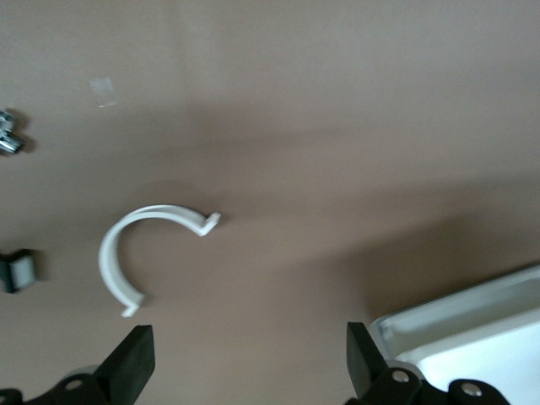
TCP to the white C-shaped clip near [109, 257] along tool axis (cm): 26
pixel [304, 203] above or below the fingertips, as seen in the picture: above
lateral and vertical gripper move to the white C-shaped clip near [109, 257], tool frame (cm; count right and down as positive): (-20, 3)
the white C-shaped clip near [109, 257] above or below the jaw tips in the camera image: above
